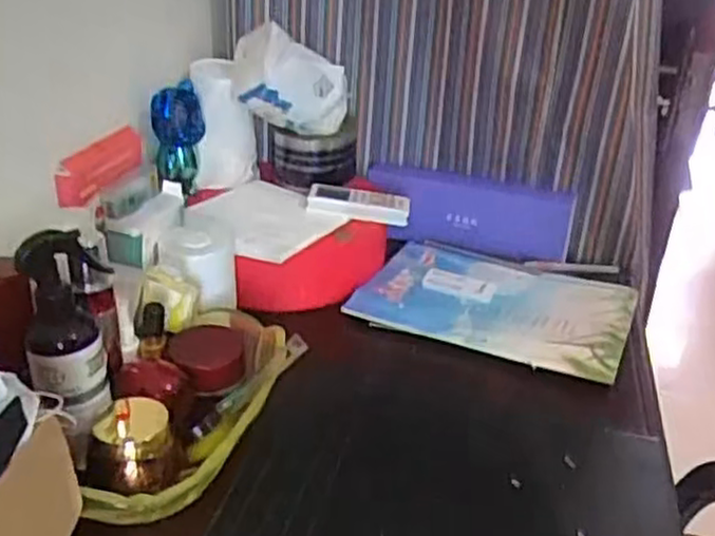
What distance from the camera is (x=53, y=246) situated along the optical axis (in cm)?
54.7

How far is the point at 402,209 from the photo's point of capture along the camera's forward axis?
0.904 metres

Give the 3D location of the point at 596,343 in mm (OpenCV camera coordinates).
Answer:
(249, 79, 799)

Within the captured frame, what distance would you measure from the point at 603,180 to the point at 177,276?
0.555 meters

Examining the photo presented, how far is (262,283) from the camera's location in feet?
2.731

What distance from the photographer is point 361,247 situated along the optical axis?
0.879 m

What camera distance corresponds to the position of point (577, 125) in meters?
1.045

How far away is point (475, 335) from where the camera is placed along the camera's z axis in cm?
80.9

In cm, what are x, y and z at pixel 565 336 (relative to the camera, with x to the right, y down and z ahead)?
(22.1, 7.2, 81.2)

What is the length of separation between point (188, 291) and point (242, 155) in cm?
26.6

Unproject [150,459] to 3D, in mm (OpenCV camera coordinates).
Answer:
(-155, 144, 574)

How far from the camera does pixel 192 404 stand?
0.656 m

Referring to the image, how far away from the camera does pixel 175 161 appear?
900 mm

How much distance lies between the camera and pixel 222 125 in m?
0.896

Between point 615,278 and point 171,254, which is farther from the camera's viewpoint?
point 615,278

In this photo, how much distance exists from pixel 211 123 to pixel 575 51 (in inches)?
19.52

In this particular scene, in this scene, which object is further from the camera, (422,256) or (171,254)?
(422,256)

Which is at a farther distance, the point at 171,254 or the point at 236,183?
the point at 236,183

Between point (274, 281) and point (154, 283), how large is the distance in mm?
160

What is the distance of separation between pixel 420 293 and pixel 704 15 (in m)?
0.677

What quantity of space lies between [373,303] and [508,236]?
226mm

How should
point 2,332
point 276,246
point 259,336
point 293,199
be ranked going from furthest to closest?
point 293,199 > point 276,246 > point 259,336 > point 2,332

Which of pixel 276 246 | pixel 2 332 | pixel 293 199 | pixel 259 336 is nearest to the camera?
pixel 2 332
